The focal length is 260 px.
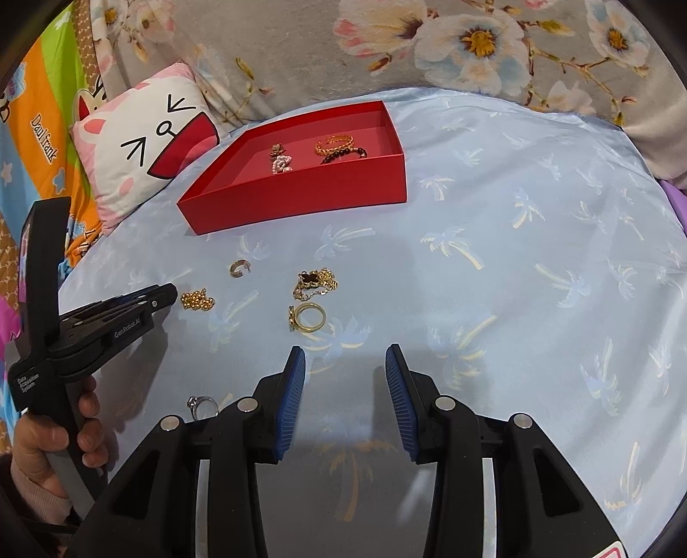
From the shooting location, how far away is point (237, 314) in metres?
0.185

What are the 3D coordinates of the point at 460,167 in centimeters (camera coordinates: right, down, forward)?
(13.2, -13.9, 26.1)

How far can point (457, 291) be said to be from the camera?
0.163m

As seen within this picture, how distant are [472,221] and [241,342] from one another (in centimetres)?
20.5

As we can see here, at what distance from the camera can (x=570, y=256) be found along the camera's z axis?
15.9 centimetres

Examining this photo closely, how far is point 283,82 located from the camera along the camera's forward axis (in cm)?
43.4

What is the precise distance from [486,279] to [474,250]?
0.095ft

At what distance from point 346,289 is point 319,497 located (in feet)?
0.429

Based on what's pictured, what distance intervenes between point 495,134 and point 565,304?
283 millimetres

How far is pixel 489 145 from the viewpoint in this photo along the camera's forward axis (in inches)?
10.90

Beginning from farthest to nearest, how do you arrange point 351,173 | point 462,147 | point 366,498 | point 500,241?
point 462,147 > point 351,173 > point 500,241 > point 366,498

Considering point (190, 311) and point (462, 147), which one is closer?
point (190, 311)

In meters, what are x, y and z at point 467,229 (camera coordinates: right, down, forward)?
(0.100, -0.049, 0.199)

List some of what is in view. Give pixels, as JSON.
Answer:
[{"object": "silver ring", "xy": [201, 404]}, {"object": "gold band ring", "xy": [308, 317]}]

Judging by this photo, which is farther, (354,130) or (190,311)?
(354,130)

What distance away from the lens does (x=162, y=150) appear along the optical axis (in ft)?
1.327

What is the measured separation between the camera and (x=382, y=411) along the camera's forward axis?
12.5 cm

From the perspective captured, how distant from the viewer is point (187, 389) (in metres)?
0.150
